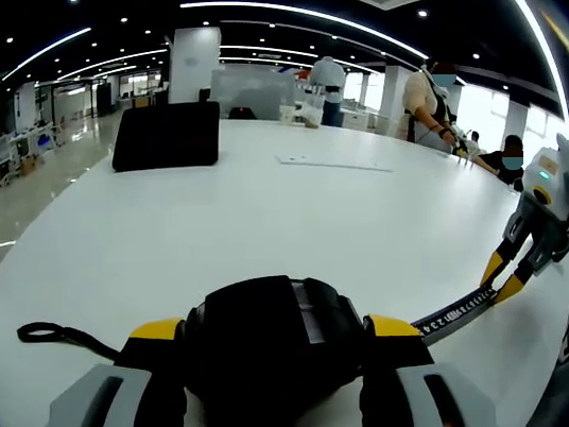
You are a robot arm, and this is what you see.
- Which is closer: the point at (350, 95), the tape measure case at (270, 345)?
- the tape measure case at (270, 345)
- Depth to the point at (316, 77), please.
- approximately 2.230 m
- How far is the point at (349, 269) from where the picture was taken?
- approximately 0.219 m
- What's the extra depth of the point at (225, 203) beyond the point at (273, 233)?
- approximately 0.046 m
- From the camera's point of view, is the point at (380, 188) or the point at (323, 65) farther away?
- the point at (323, 65)
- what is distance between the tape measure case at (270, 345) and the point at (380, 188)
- approximately 0.414 m
